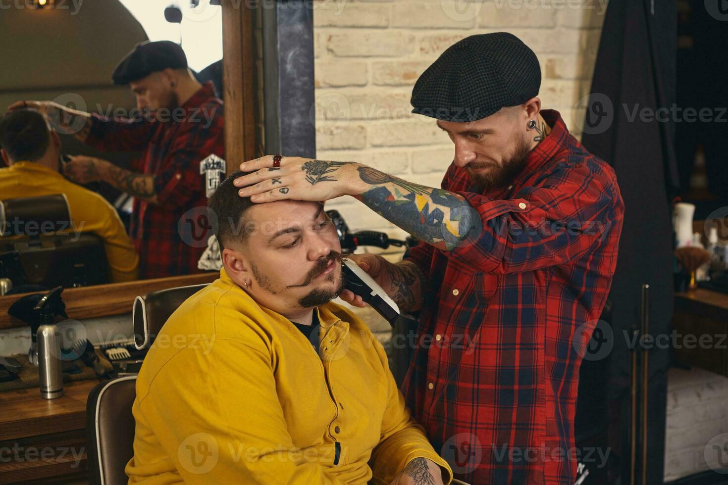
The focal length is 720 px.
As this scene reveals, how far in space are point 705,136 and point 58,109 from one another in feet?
8.80

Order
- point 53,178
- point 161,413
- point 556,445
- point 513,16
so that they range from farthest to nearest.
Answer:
point 513,16
point 53,178
point 556,445
point 161,413

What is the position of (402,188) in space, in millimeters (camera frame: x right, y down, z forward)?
(79, -109, 1452)

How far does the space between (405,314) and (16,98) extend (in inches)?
50.6

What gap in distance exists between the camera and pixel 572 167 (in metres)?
1.59

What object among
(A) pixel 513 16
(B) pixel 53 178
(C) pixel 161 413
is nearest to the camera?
(C) pixel 161 413

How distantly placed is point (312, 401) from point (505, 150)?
0.71 meters

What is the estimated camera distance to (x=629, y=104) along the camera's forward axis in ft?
7.98

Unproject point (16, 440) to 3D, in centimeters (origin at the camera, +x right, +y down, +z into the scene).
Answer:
(-86, 49, 176)

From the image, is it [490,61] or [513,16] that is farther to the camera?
[513,16]

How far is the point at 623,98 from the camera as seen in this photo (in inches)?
95.7

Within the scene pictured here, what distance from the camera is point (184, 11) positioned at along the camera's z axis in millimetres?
2168

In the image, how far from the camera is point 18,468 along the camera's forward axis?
5.81 ft

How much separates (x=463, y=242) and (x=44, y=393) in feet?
3.93

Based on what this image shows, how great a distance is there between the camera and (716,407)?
10.4ft

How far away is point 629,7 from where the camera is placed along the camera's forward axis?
7.88 ft

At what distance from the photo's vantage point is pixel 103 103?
2141 mm

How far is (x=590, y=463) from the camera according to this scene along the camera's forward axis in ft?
7.88

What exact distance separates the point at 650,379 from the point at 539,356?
1.18 meters

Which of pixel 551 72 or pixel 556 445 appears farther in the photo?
pixel 551 72

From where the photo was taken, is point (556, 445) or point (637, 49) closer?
point (556, 445)

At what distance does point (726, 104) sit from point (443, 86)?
2169 millimetres

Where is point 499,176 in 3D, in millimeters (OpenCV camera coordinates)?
(316, -153, 1671)
